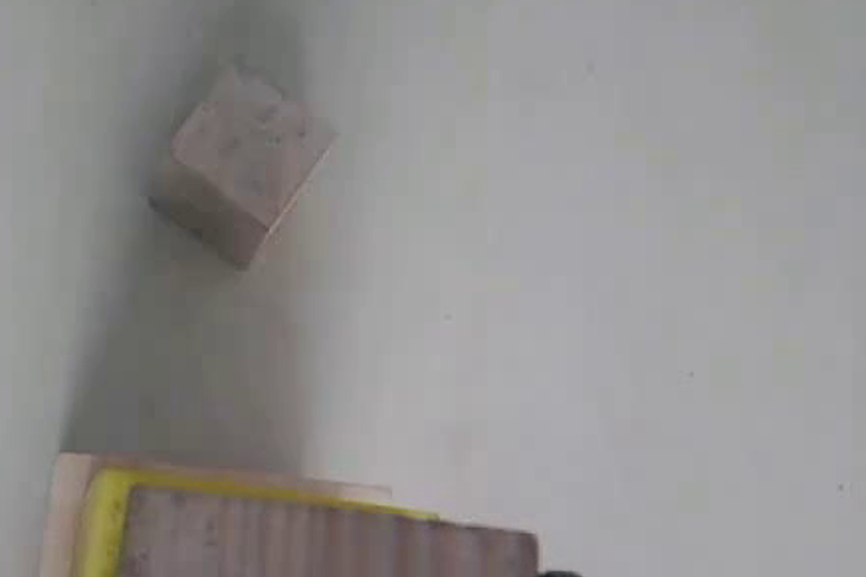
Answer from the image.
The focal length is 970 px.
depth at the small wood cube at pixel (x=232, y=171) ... 0.290 m
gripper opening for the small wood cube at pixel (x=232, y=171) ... 0.039 m
